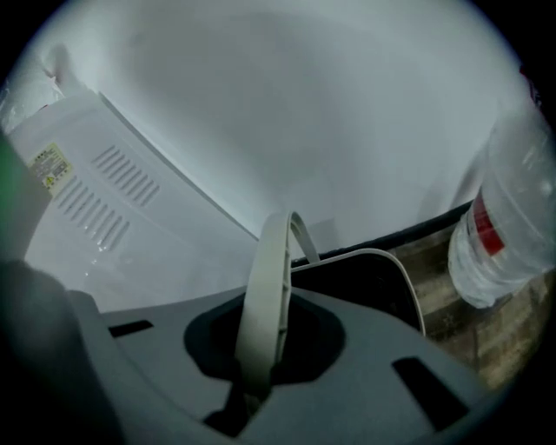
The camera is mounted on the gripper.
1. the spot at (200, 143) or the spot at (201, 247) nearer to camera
the spot at (200, 143)
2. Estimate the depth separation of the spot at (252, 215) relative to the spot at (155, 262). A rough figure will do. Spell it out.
one hundred thirty-five millimetres
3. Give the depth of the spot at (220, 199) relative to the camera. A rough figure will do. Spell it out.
two hundred sixty-one millimetres
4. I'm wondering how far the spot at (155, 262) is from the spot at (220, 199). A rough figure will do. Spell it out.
one hundred sixty-six millimetres
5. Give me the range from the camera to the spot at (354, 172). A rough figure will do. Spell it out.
one hundred eighty-five millimetres
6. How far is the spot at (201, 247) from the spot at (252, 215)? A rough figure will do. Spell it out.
one hundred twenty-five millimetres
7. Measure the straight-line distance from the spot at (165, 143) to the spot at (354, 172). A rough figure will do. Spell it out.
three hundred nineteen millimetres
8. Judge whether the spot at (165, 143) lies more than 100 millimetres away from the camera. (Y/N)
Y
